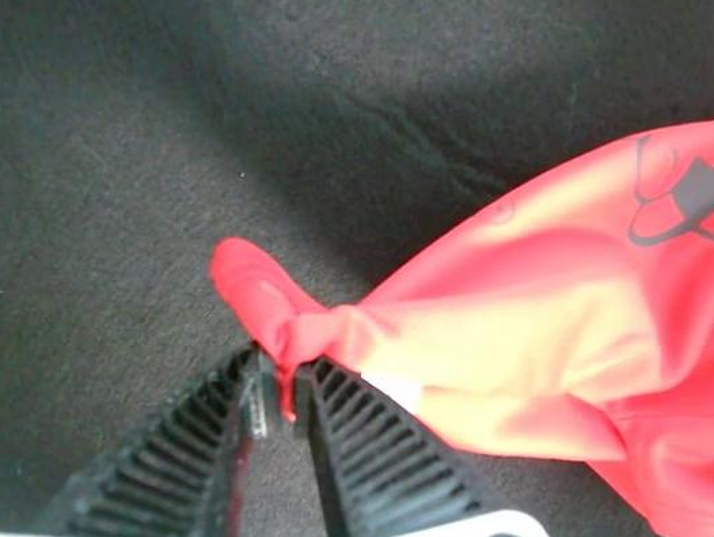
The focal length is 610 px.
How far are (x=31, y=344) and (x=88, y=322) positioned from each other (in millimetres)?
22

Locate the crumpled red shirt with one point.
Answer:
[558, 347]

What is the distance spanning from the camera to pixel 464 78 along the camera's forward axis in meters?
0.175

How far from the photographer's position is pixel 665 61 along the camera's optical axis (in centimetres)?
16.5

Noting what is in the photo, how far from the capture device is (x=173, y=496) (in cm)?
8.2

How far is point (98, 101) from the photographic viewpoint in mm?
198

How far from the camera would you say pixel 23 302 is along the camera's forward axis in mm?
202

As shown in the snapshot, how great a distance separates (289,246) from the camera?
185mm

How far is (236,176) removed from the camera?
0.619 feet

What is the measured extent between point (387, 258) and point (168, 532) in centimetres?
11.3

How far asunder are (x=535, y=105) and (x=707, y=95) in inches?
1.72

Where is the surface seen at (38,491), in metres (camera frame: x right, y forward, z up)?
(-0.105, 0.201, -0.073)

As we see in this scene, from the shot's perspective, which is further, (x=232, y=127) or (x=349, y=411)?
(x=232, y=127)

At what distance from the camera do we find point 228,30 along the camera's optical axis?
189 mm

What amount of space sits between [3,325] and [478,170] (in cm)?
16.2

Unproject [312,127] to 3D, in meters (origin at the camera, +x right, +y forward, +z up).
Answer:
(-0.013, 0.184, 0.042)

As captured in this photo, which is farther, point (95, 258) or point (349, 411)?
point (95, 258)
